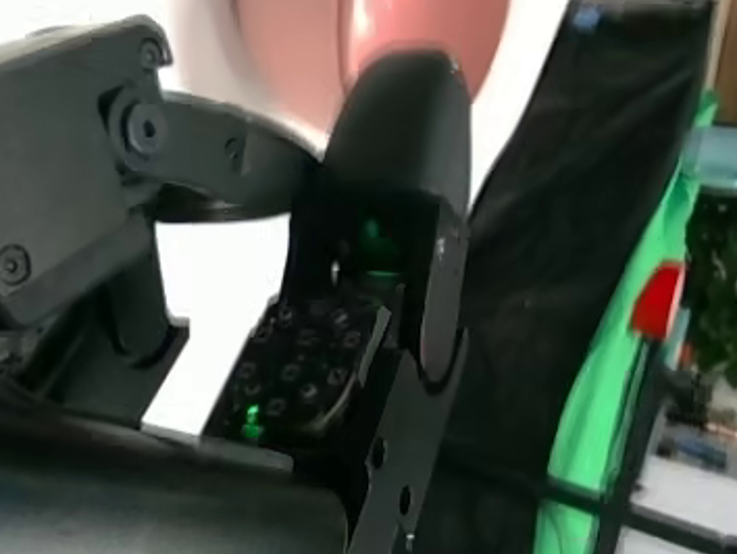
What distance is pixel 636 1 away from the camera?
1111 millimetres

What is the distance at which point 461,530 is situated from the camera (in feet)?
2.798

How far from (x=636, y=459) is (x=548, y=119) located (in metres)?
0.599

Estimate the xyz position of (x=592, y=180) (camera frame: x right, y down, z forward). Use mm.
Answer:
(267, -115, 988)

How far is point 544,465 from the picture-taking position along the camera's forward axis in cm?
84.8

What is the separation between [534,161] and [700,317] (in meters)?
2.562

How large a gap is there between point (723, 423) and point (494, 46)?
527.6 centimetres

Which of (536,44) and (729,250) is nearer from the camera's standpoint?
(536,44)

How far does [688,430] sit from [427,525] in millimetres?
4754

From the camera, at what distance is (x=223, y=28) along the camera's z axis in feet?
1.054

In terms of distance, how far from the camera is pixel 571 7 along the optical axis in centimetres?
109.3

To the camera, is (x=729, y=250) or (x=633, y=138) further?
(x=729, y=250)

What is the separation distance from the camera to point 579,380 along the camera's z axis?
0.867m

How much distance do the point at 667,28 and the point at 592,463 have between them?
56.6 centimetres

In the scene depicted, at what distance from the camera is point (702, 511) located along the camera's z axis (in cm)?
179.0

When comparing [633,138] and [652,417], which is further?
[652,417]

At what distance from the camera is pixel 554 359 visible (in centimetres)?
89.1

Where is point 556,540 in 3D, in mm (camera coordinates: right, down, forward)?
(196, 275, 846)

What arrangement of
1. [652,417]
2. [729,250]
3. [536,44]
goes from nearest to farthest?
[536,44] → [652,417] → [729,250]

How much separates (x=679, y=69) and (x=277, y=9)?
0.884m

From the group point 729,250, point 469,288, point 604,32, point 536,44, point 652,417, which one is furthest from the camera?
point 729,250

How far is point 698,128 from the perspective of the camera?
1.052 metres

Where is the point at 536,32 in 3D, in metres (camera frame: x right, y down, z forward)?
(0.137, -0.201, 0.683)
